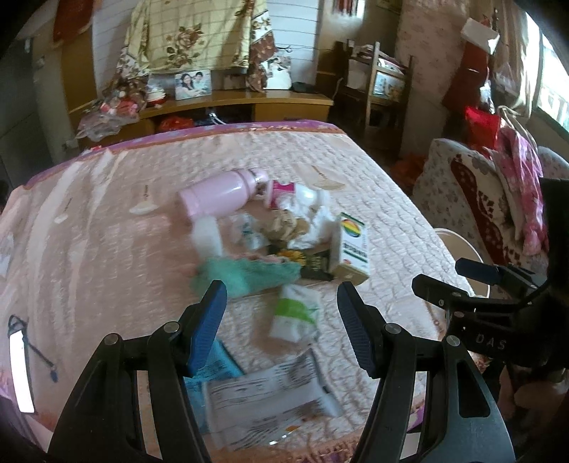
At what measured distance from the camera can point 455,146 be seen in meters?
0.70

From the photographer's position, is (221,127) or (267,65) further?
(267,65)

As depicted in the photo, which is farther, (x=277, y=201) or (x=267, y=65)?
(x=267, y=65)

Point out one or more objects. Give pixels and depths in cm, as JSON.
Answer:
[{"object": "pink bottle", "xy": [221, 196], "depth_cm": 32.1}, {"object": "printed white wrapper", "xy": [263, 402], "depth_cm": 14.7}, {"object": "bed", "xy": [107, 221], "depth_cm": 33.6}, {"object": "green-and-white sachet", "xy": [295, 313], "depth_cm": 23.5}]

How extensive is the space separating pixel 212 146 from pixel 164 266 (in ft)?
1.30

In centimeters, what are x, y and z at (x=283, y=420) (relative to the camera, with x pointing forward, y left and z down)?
(14.5, -0.2, 17.0)

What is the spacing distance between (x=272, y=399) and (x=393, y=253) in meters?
0.29

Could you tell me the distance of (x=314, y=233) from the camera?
316mm

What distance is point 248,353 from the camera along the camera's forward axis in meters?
0.22

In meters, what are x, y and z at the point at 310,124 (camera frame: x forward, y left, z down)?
(0.723, -0.106, -0.391)

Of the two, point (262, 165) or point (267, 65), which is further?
point (267, 65)

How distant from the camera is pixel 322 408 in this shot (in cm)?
15.7

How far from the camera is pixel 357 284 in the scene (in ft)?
0.93

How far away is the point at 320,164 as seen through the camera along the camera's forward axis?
1.703ft

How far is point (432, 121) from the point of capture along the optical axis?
1.24 m

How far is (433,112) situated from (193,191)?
5.898 ft

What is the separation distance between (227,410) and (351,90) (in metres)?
1.74

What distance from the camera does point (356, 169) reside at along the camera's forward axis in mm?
517
